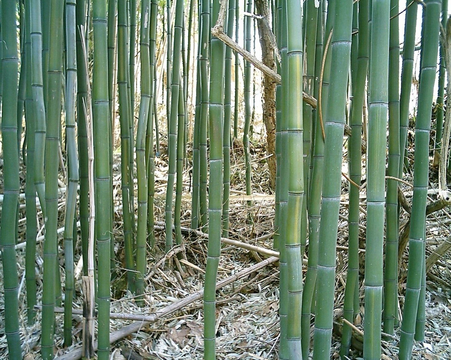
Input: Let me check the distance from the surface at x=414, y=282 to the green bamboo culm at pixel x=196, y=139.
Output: 5.5 ft
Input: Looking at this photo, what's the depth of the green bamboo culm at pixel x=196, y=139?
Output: 13.4 ft
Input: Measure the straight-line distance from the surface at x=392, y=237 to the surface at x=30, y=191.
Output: 5.6 ft
